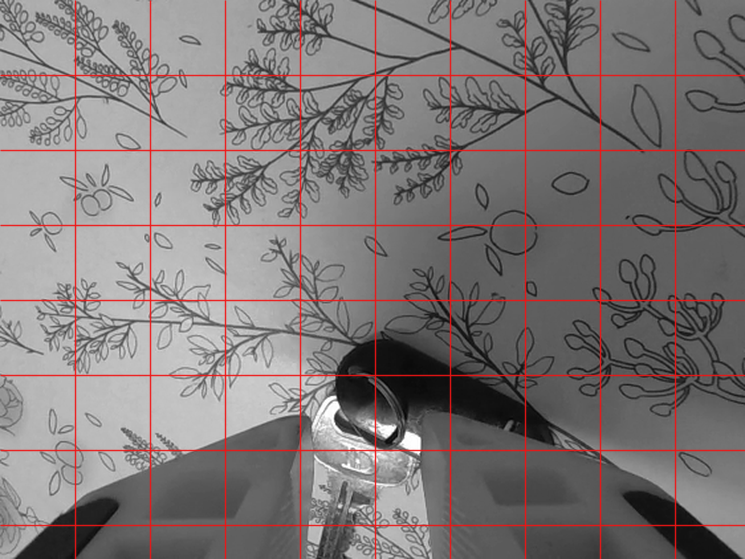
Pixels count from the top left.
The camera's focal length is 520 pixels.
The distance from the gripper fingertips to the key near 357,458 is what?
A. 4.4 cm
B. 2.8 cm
B

